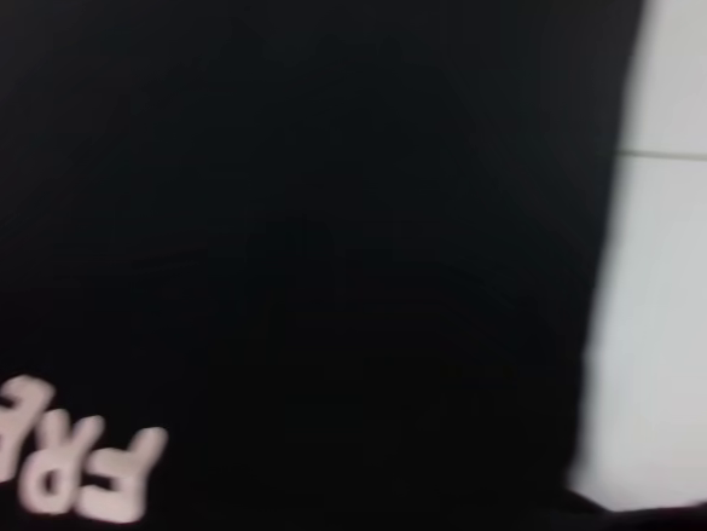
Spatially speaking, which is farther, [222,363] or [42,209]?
[42,209]

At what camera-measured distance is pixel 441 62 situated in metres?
0.413

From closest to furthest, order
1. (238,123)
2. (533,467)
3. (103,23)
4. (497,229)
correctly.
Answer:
(533,467)
(497,229)
(238,123)
(103,23)

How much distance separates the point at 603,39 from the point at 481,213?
4.69 inches

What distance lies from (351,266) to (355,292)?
0.050 ft

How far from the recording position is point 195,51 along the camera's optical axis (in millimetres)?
484

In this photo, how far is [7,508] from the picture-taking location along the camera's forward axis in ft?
1.168

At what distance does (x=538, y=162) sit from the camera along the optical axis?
0.361 meters

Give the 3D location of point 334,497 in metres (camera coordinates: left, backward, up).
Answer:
(0.008, -0.309, -0.098)

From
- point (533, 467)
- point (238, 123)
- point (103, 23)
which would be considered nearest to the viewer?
point (533, 467)

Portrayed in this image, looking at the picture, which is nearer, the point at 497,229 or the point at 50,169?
the point at 497,229

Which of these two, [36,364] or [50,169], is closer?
[36,364]

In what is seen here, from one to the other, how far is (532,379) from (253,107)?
0.239 metres

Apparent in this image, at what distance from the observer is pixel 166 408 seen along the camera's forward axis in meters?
0.357

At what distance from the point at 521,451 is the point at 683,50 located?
0.219m

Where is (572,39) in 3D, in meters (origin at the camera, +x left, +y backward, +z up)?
(-0.117, -0.392, 0.121)

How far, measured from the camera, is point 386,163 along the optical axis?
39.1cm

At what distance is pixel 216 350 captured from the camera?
36.5 centimetres

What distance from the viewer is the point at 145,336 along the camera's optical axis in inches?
15.07

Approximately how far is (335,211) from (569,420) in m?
0.161

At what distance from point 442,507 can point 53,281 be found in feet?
0.845

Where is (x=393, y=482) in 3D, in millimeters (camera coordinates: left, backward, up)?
(-17, -305, -90)

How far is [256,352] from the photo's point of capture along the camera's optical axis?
357mm
